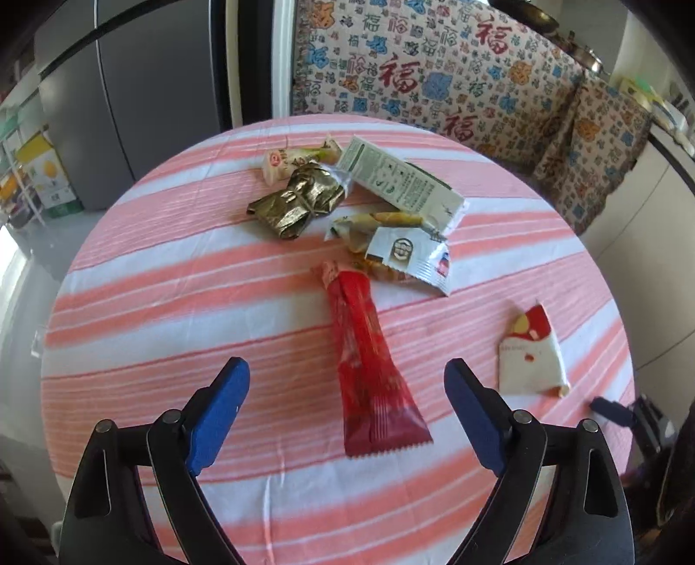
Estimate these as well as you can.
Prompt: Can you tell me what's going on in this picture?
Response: Two dark gripper fingers with blue pads are held open over a table where a shiny red packet lies in front of gold and white wrappers and a small carton, with a crumpled white and red paper item off to the right.

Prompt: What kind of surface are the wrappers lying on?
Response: They are on a rounded table covered with a pink, red and white striped tablecloth.

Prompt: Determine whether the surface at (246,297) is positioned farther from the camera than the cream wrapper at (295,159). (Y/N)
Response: N

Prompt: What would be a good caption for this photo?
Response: A robot gripper reaches toward a red packet among scattered wrappers and packaging.

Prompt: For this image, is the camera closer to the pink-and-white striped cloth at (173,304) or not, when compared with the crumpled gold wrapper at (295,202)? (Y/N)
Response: Y

